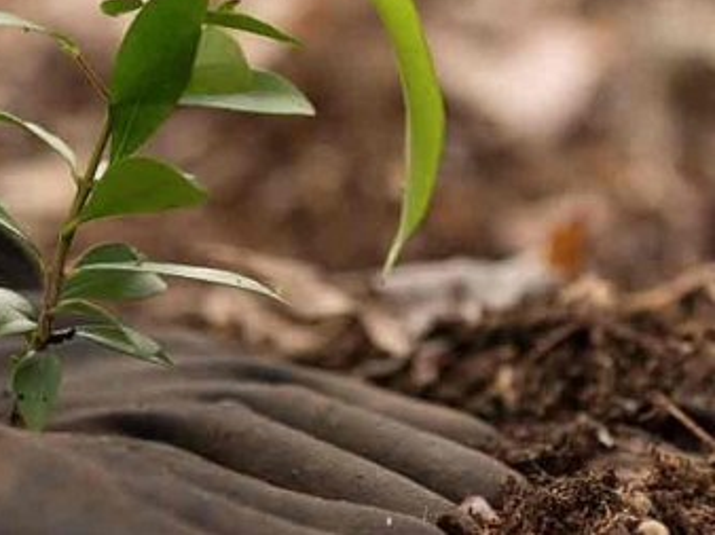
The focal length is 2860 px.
range to the green leaf at column 409, row 58 (millimeters): 734
depth of point column 527, row 388 (millimeters): 895
depth order point column 419, row 381 vs the plant stem at column 66, row 242 - farther: point column 419, row 381
point column 529, row 373 distance from viewpoint (millimeters): 904
point column 703, row 409 camera range (millimeters): 850
